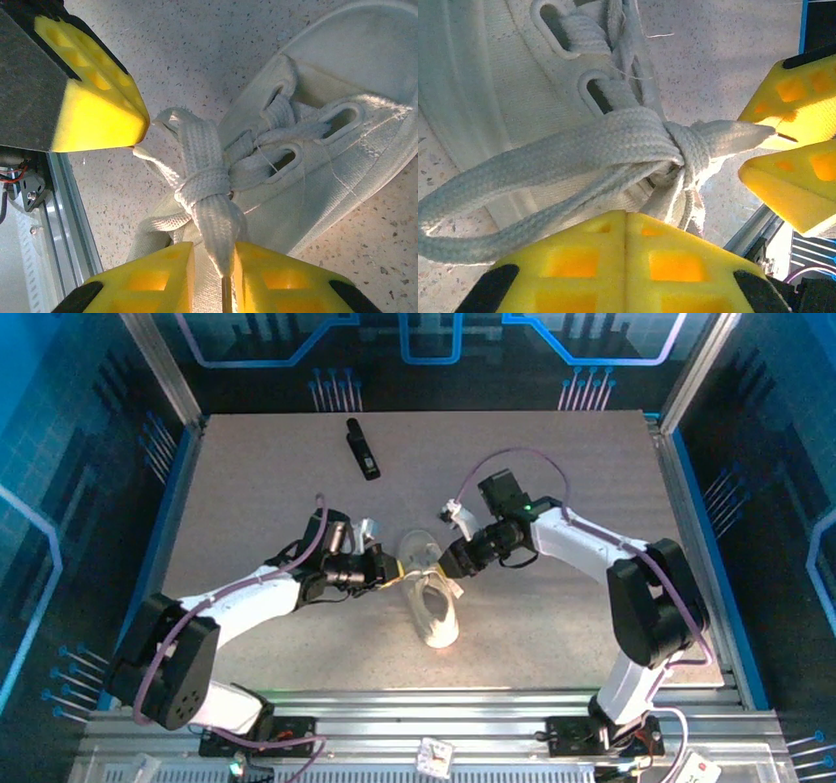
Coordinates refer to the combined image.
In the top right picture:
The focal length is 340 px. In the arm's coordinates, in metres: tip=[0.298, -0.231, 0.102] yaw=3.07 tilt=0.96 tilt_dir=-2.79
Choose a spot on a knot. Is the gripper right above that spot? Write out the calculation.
Knot: at (684, 146)
Going straight down, the gripper lands at: (585, 216)
Offset right in the image ≈ 0.031 m
Offset up in the image ≈ 0.017 m
Image right, in the arm's axes = (cos(yaw), sin(yaw)) = (cos(3.07), sin(3.07)) = (-0.997, 0.072)
Image up, in the arm's axes = (-sin(yaw), cos(yaw)) = (-0.072, -0.997)
Move = offset right * image right + offset up * image up = 0.031 * (-0.997, 0.072) + 0.017 * (-0.072, -0.997) = (-0.032, -0.015) m
New position = tip + move = (0.298, -0.231) + (-0.032, -0.015) = (0.266, -0.246) m
Length of the move = sqrt((-0.032)^2 + (-0.015)^2) = 0.035 m
Lined up (within 0.02 m)? 0.035 >= 0.02, so no
